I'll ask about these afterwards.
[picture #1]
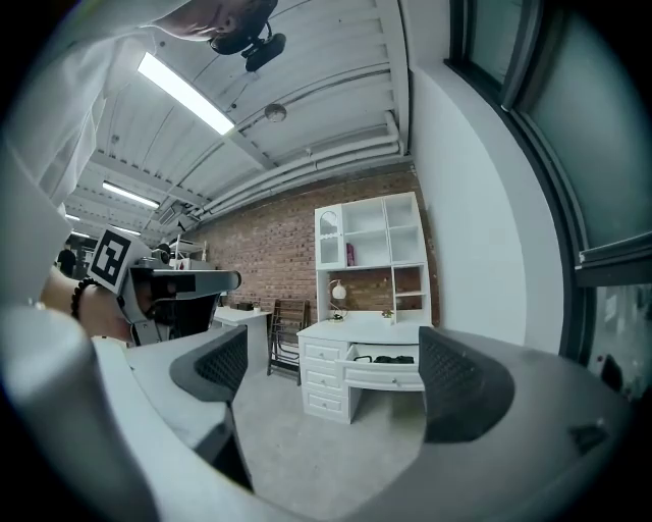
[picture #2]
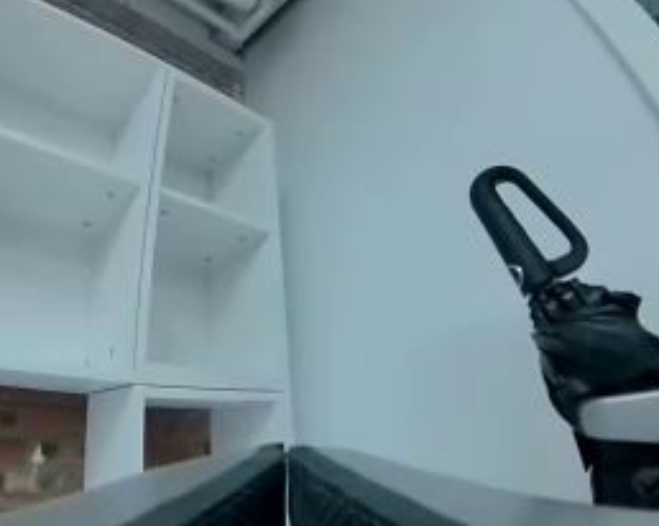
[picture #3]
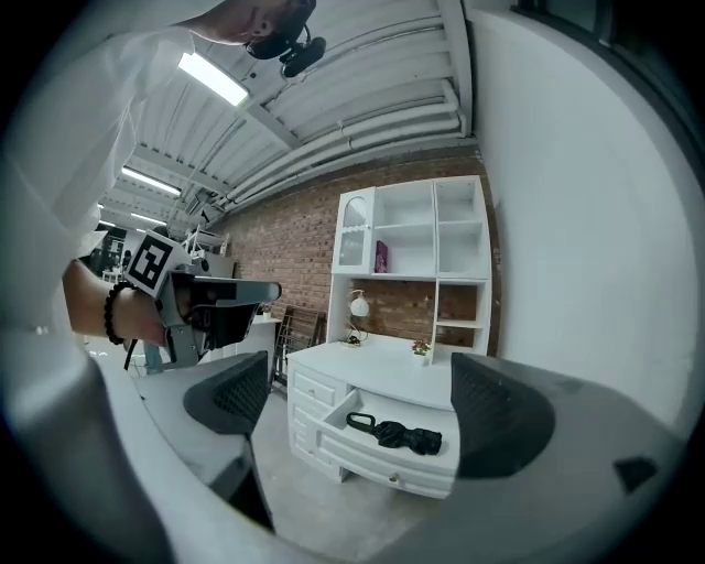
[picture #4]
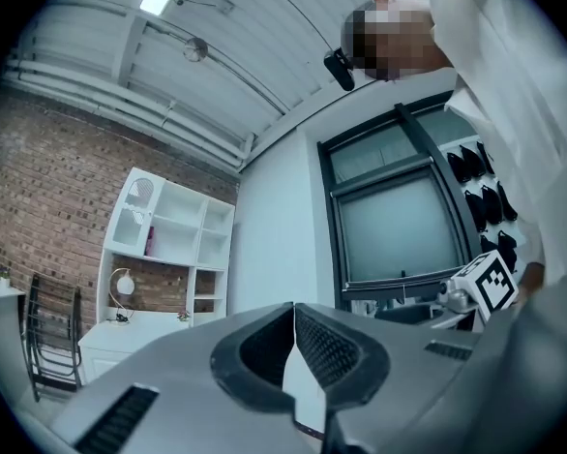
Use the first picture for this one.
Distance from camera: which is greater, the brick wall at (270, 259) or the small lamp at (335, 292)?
the brick wall

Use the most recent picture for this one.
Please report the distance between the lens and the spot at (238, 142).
1.87m

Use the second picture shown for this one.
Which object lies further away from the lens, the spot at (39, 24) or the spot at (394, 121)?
the spot at (394, 121)

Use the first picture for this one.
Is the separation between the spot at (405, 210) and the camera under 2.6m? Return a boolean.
true

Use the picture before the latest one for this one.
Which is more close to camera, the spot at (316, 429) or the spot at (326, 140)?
the spot at (316, 429)

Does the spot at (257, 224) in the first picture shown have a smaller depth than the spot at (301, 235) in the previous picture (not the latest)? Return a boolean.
false

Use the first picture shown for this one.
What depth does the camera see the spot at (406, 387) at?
0.57m

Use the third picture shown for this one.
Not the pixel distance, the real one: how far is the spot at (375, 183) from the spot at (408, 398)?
1.73m

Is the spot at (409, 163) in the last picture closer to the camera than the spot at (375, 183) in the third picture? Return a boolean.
true

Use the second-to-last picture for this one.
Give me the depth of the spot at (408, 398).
0.55m

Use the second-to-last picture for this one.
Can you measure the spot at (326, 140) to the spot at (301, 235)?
1.06m

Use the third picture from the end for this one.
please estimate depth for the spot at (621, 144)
0.59m

